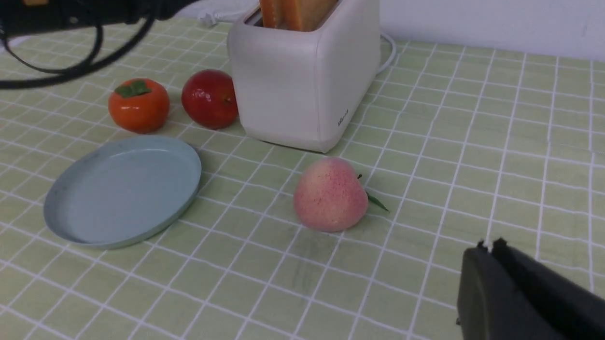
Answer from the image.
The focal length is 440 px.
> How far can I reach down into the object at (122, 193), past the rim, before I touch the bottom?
0.014 meters.
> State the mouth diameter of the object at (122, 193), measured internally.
0.176 meters.
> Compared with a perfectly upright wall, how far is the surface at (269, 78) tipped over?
3 deg.
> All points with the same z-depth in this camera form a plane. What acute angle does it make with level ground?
47 deg.
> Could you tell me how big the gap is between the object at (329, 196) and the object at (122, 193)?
0.133 meters.
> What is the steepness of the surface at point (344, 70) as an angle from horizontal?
89 deg.
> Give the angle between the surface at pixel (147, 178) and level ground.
2 deg.
